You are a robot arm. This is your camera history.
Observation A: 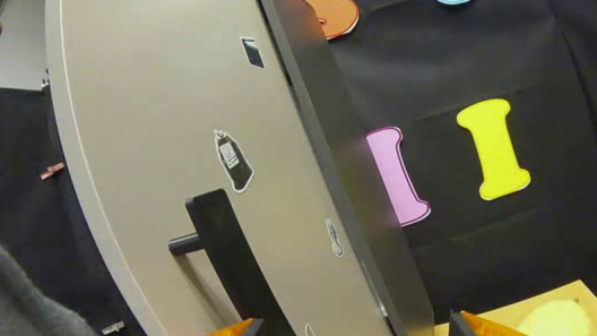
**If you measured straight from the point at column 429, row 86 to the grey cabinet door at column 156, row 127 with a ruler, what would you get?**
886 mm

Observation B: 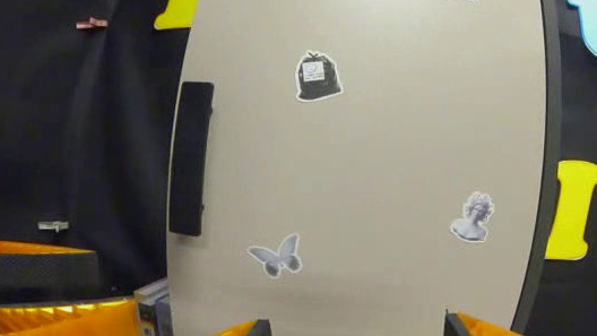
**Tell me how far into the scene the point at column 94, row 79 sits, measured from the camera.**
925 mm

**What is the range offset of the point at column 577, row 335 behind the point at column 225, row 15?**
387 mm

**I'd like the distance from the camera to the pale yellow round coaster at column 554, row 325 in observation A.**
460 mm

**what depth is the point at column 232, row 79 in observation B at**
307 mm

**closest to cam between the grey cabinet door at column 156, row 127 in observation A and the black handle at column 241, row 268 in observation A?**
the black handle

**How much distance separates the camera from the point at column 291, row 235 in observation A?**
309 mm

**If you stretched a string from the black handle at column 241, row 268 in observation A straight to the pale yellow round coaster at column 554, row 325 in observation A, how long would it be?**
607 mm

